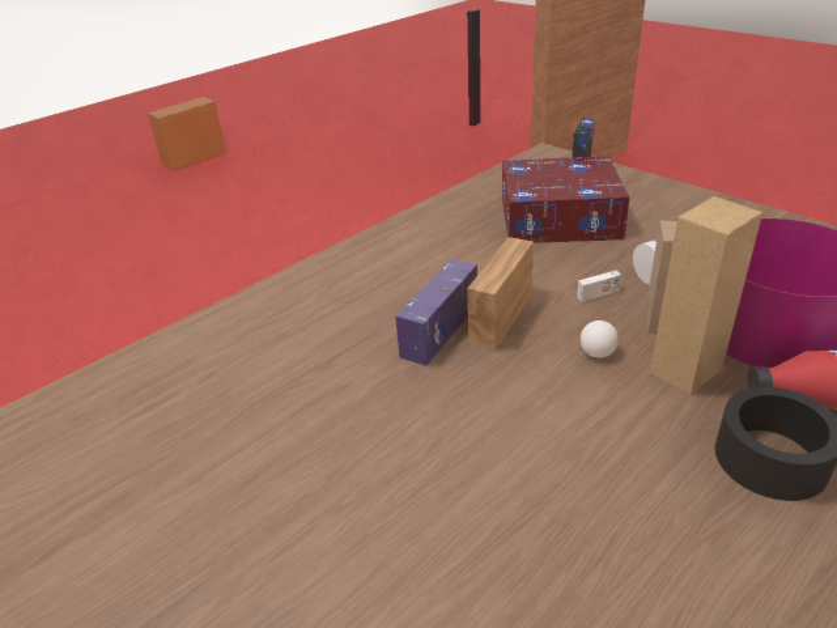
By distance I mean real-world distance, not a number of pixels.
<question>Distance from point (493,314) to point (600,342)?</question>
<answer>0.12 metres</answer>
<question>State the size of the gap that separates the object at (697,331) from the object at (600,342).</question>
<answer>0.04 metres</answer>
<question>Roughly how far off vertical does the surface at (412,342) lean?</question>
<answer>0 deg</answer>
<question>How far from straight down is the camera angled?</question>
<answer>55 deg</answer>
